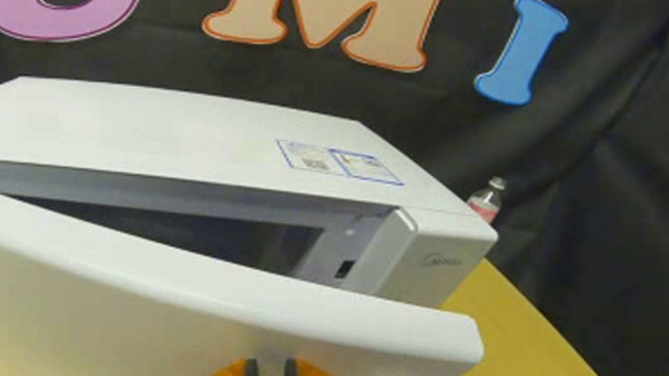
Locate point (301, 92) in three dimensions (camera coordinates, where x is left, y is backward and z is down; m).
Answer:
(0.045, -0.589, -0.162)

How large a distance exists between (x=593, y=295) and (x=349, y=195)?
786 mm

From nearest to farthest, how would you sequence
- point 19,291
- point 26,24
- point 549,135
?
point 19,291, point 26,24, point 549,135

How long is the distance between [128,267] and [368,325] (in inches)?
3.39

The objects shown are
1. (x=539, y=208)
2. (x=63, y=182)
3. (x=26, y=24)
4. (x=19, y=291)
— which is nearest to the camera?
(x=19, y=291)

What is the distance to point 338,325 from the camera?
13.2 cm

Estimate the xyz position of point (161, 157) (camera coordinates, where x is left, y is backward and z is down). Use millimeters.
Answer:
(91, -202, -20)

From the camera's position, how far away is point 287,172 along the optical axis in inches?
9.18

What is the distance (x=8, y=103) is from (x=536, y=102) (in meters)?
0.729

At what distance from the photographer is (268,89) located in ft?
1.883

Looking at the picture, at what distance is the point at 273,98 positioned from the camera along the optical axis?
58.5 centimetres

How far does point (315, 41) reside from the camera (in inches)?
21.56

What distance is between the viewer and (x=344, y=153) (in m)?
0.300

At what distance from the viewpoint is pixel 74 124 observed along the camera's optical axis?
0.710 feet

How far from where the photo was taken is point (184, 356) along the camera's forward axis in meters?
0.132

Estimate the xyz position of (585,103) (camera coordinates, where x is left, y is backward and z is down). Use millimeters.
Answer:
(-456, -621, -178)

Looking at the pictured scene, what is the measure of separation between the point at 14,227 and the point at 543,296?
0.978 metres

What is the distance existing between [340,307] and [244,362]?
4.1 cm

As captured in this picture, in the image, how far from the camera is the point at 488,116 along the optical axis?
66.5 centimetres

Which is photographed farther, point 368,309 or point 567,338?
point 567,338

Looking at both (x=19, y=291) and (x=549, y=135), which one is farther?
(x=549, y=135)

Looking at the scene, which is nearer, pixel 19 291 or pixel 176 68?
pixel 19 291

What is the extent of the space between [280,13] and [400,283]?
0.451 meters
